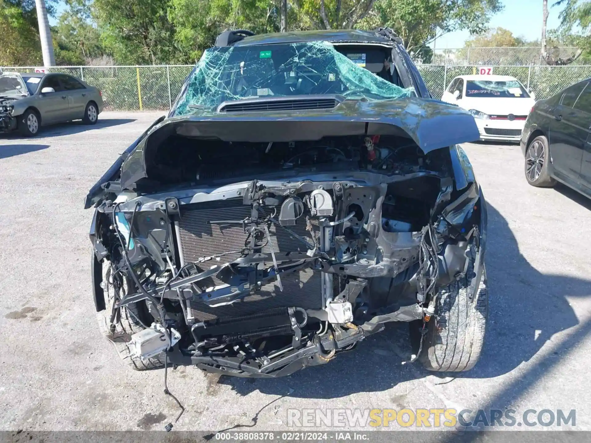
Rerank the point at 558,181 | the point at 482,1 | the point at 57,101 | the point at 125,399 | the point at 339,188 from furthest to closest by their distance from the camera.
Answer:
1. the point at 482,1
2. the point at 57,101
3. the point at 558,181
4. the point at 125,399
5. the point at 339,188

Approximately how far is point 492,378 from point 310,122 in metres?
2.02

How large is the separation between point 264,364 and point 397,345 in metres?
1.20

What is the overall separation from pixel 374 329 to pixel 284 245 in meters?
0.68

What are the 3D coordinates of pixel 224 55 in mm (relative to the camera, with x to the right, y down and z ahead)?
(-620, -1460, 4184)

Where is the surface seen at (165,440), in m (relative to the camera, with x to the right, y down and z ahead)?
(-0.70, 1.19, 2.58)

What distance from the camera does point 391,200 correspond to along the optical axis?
2.86 metres

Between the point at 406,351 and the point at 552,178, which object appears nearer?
the point at 406,351

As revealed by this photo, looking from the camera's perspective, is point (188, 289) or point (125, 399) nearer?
point (188, 289)

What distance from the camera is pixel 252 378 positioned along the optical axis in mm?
2982

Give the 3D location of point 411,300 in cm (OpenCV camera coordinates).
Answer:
(66, 45, 274)

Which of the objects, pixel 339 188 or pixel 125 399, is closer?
pixel 339 188

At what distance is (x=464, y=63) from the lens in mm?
23500

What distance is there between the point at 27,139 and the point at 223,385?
11.4 meters

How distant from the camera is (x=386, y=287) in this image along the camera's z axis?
2689mm

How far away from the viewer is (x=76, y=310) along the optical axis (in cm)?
391

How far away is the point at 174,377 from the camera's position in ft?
10.2

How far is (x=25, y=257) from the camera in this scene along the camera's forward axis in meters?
4.89

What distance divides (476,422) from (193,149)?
2.32 m

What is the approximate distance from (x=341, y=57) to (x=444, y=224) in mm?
1987

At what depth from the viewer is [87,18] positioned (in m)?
34.7

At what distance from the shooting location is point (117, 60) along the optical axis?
23.8 m

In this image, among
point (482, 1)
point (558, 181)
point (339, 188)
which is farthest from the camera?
point (482, 1)
